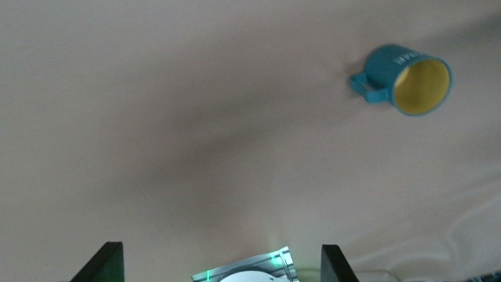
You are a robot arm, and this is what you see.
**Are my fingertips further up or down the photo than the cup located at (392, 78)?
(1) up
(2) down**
2

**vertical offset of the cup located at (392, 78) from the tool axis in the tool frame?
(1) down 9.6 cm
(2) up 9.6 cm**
2

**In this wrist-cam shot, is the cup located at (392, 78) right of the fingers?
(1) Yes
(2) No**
1

